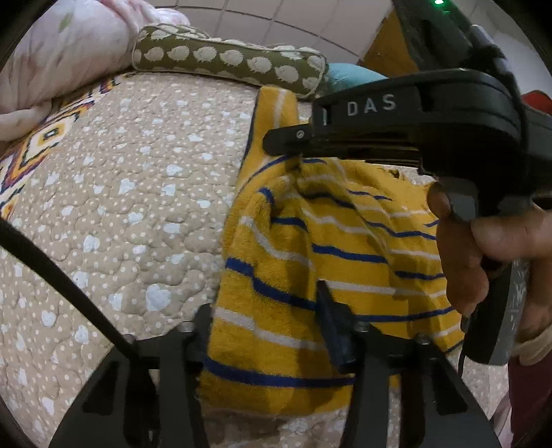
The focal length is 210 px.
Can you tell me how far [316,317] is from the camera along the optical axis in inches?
3.92

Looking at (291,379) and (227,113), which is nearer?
(291,379)

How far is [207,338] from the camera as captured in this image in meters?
0.074

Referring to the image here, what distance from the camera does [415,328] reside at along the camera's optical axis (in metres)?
0.122

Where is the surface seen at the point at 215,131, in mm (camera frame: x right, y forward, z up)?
(-68, 220, 116)

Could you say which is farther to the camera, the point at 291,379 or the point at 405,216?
the point at 405,216

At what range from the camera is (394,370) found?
0.201ft

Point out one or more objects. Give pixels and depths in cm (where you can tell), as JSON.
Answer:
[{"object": "black cable", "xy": [66, 287]}, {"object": "small yellow sweater", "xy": [293, 248], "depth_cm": 11.0}, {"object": "quilted beige bedspread", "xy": [138, 207], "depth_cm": 13.4}]

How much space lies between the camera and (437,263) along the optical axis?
0.157 meters

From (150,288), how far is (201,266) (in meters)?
0.036

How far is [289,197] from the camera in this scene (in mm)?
128

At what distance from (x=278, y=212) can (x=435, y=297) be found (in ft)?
0.502

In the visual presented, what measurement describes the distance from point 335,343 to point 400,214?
16.0 centimetres

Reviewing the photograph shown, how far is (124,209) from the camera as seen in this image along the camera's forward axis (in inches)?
4.99

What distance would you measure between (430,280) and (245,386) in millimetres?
171

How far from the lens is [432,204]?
8.0 centimetres

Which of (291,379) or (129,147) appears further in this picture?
(129,147)

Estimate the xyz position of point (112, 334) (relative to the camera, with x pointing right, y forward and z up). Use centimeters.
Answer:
(-5.6, 5.1, -3.6)
